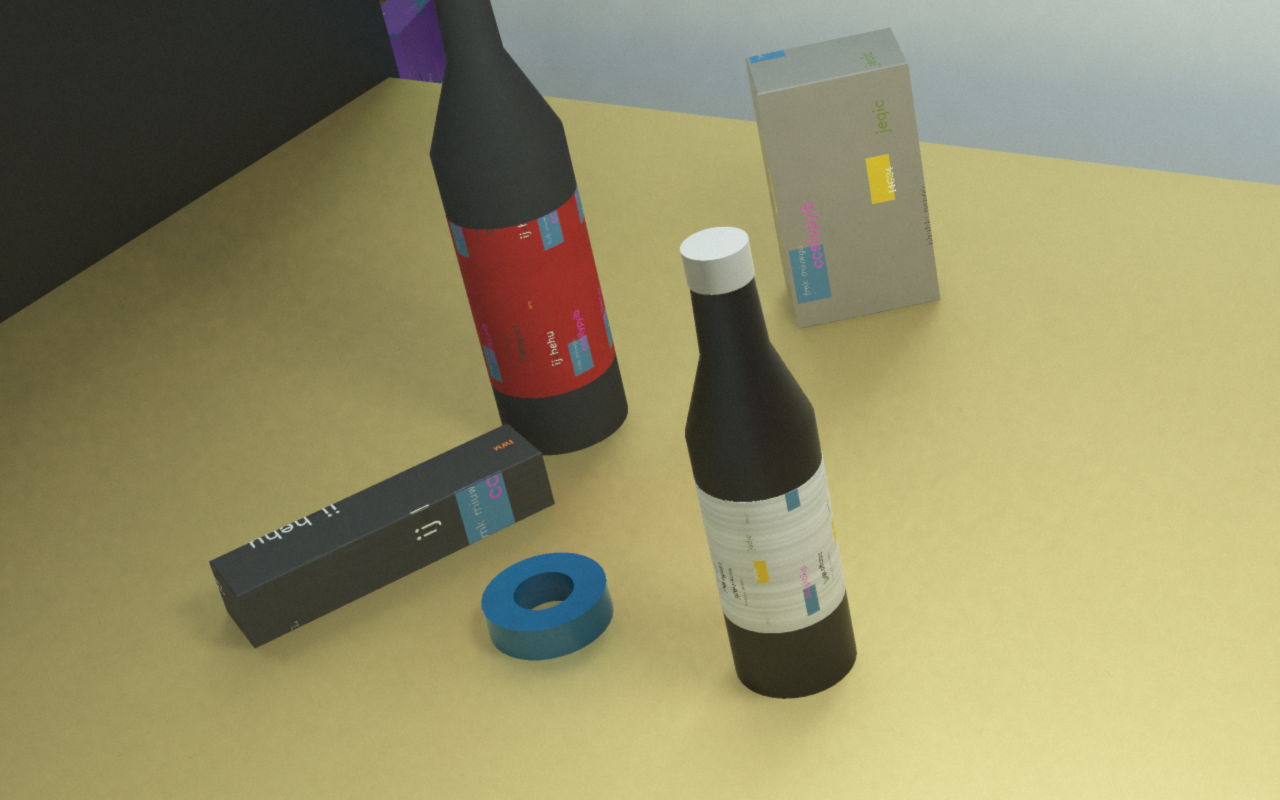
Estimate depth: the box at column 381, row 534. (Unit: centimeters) approx. 113.6 cm
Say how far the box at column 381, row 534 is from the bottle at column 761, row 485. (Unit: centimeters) approx. 27.7 cm
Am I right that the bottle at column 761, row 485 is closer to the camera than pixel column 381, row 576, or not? yep
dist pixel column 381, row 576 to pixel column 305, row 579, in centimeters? approx. 4.4 cm
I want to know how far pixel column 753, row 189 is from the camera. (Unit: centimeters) approx. 148.0 cm
